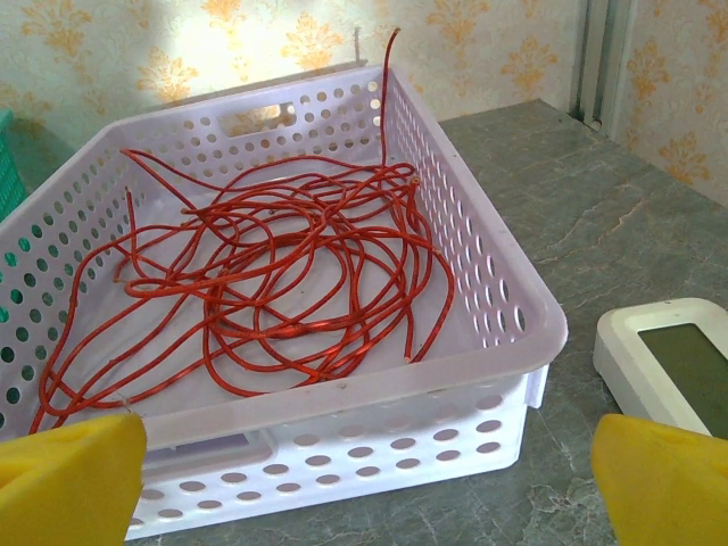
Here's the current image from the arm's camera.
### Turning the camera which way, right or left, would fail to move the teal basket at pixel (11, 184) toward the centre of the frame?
right

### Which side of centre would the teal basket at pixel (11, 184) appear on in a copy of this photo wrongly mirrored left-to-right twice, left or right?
left

